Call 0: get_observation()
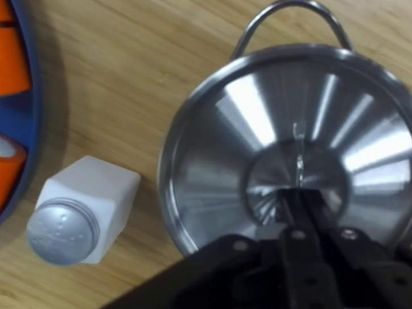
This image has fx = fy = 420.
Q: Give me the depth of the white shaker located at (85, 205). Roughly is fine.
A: The camera is separated from the white shaker located at (85, 205) by 7 inches.
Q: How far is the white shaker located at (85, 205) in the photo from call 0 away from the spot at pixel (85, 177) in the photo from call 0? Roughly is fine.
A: The white shaker located at (85, 205) in the photo from call 0 and the spot at pixel (85, 177) in the photo from call 0 are 1 inch apart.
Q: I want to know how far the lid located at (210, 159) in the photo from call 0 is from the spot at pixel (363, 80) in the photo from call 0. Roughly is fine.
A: The actual distance between the lid located at (210, 159) in the photo from call 0 and the spot at pixel (363, 80) in the photo from call 0 is close to 3 inches.
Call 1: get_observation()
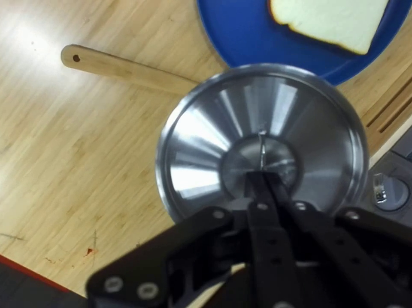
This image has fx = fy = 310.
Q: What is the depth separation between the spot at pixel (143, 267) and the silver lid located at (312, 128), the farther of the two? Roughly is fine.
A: The silver lid located at (312, 128) is farther from the camera than the spot at pixel (143, 267) by 4 inches.
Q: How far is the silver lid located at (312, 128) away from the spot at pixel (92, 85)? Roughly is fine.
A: As the crow flies, the silver lid located at (312, 128) to the spot at pixel (92, 85) is 10 inches.
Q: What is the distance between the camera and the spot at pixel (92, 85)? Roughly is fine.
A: The estimated depth of the spot at pixel (92, 85) from the camera is 14 inches.
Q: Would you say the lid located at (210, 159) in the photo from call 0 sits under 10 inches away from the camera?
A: yes
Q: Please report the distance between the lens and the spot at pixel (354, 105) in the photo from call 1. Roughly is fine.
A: The z-distance from the camera to the spot at pixel (354, 105) in the photo from call 1 is 16 inches.
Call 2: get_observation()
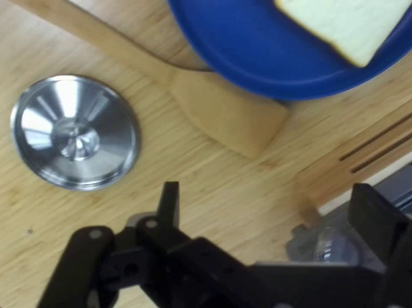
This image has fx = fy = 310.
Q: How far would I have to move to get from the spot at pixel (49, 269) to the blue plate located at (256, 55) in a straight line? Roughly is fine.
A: Straight-line distance, the spot at pixel (49, 269) to the blue plate located at (256, 55): 14 inches.
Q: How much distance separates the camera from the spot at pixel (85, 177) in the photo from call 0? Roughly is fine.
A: The distance from the camera to the spot at pixel (85, 177) in the photo from call 0 is 8 inches.
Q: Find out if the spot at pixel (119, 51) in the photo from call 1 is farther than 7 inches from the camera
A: yes
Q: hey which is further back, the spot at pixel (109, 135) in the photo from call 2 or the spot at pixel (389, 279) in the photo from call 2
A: Measured from the camera, the farther of the spot at pixel (109, 135) in the photo from call 2 and the spot at pixel (389, 279) in the photo from call 2 is the spot at pixel (109, 135) in the photo from call 2.
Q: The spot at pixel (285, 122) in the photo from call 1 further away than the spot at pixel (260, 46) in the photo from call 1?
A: no
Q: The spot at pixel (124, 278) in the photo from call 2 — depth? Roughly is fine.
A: The distance between the camera and the spot at pixel (124, 278) in the photo from call 2 comes out to 4 inches.
